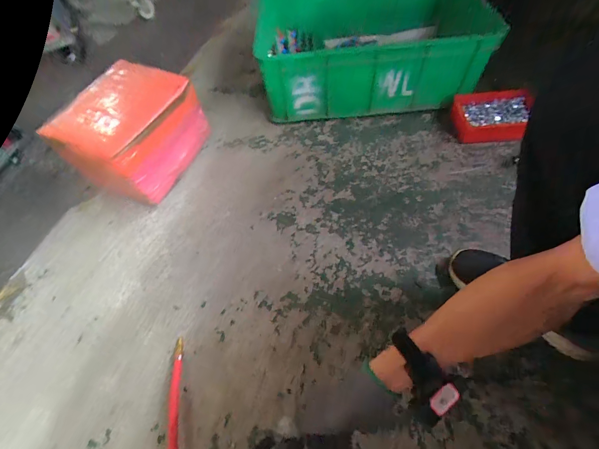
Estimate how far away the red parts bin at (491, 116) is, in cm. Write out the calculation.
Edges: (450, 120), (529, 114)
True size: about 22.7 cm
Size in the image = sqrt((529 - 450)^2 + (120 - 114)^2) = 79 px
Focal length: about 290 px
Depth = focal length * true size / size in the image = 290 * 22.7 / 79 = 83.3 cm
